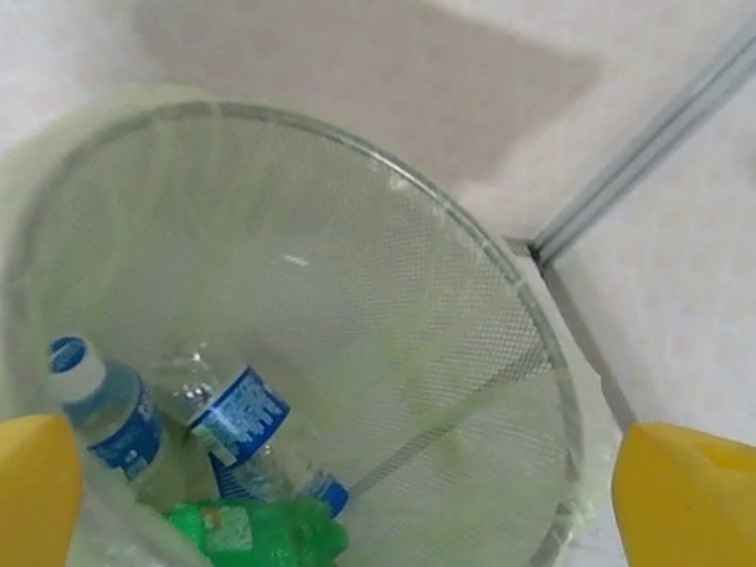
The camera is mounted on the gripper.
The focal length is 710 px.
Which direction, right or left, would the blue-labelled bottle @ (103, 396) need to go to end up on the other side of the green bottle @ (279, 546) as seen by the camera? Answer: Right.
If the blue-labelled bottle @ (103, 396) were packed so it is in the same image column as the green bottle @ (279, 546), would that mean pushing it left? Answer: No.
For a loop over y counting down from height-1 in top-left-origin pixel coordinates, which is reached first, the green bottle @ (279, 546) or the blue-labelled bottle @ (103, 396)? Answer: The green bottle.
